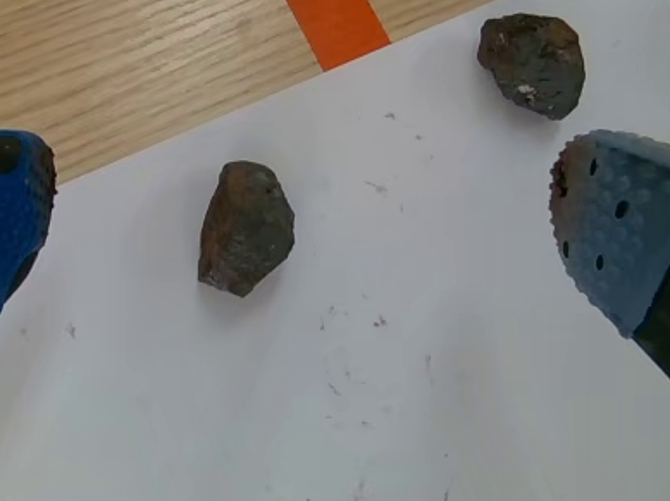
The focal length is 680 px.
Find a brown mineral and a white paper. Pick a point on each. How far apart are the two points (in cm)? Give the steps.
Brown mineral: pixel (248, 228), depth ~ 13.2 cm
White paper: pixel (378, 422), depth ~ 14.7 cm
Gap in the image plane ~ 5.2 cm
Depth gap = 14.7 - 13.2 = 1.5 cm
Straight-line distance = sqrt(gap in the image plane**2 + depth gap**2) = sqrt(5.2**2 + 1.5**2) = 5.4 cm
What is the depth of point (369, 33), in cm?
17.2
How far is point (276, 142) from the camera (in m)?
0.161
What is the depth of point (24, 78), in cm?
15.7
